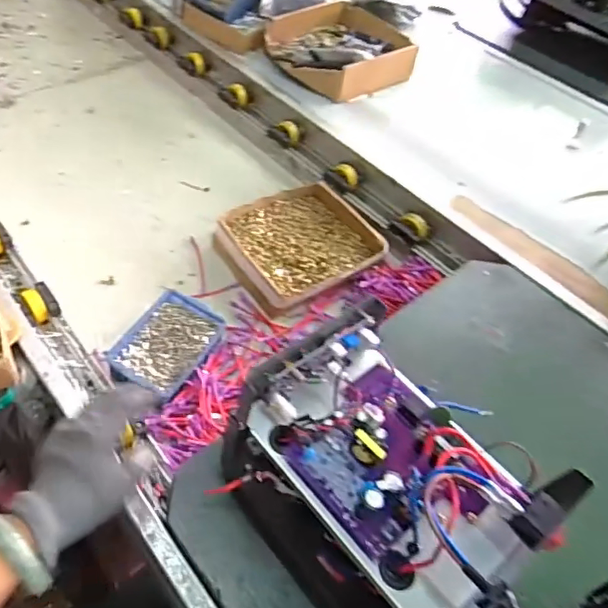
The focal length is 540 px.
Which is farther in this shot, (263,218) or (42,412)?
(263,218)

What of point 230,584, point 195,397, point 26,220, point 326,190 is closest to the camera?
point 230,584

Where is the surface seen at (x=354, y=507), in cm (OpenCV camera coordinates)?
(3.4, 15.1, 42.5)

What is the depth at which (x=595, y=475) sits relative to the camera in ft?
2.366

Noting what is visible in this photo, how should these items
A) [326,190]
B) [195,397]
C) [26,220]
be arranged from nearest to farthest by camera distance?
[195,397]
[26,220]
[326,190]

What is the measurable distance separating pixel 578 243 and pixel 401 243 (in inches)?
9.55

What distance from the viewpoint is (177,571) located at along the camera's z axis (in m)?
0.497

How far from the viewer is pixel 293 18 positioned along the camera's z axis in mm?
1083

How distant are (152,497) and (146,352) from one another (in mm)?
185

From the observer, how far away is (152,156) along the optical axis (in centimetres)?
97.3

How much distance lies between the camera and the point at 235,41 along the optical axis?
3.561ft

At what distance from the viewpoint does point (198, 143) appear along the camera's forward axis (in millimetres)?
997

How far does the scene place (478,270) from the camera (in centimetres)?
81.0

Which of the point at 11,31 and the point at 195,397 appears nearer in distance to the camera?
the point at 195,397

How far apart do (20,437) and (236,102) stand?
29.45 inches

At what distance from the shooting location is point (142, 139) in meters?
0.995

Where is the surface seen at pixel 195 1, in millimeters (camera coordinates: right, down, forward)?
(-228, -636, 1091)

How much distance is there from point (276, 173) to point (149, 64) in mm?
419

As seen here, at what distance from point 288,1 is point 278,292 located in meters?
0.655

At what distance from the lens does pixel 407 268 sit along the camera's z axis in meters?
0.871

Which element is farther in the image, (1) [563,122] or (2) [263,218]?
(1) [563,122]

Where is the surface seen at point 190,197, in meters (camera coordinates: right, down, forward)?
(-0.199, -0.186, 0.917)

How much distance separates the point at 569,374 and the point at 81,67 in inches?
41.49
